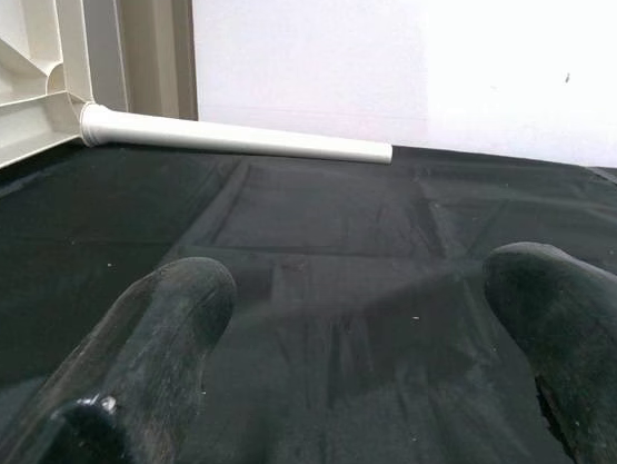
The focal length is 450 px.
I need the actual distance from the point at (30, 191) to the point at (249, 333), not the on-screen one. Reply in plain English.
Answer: The Euclidean distance from the point at (30, 191) to the point at (249, 333) measures 31cm.
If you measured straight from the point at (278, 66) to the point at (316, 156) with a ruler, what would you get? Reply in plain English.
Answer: Taking depth into account, the point at (278, 66) and the point at (316, 156) are 17cm apart.
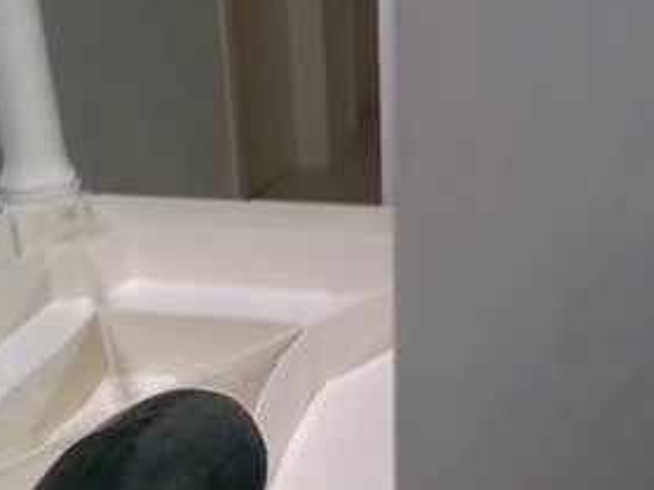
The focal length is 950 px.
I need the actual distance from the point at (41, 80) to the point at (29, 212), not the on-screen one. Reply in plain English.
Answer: The Euclidean distance from the point at (41, 80) to the point at (29, 212) measures 8cm.
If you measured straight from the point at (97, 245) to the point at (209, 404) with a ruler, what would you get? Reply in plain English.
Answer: Taking depth into account, the point at (97, 245) and the point at (209, 404) are 43cm apart.
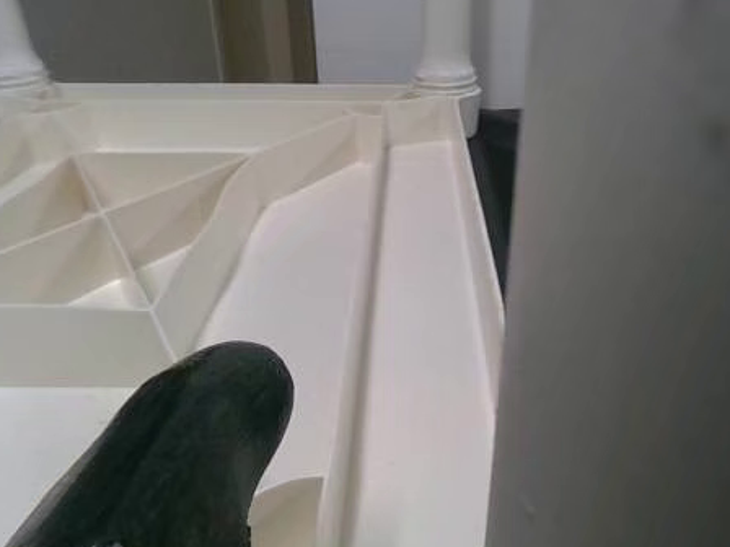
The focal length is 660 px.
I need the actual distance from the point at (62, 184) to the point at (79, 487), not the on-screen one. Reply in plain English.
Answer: The Euclidean distance from the point at (62, 184) to the point at (79, 487) measures 34cm.
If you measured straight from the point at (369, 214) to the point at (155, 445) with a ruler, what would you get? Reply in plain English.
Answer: Taking depth into account, the point at (369, 214) and the point at (155, 445) are 27cm apart.
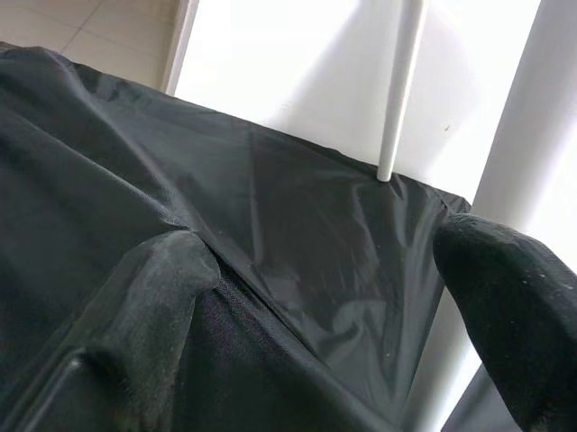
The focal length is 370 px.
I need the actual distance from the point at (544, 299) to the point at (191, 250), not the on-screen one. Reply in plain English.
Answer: The Euclidean distance from the point at (544, 299) to the point at (191, 250) measures 7cm.
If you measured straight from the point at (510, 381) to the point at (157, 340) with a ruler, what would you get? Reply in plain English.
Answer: Taking depth into account, the point at (510, 381) and the point at (157, 340) are 7cm apart.
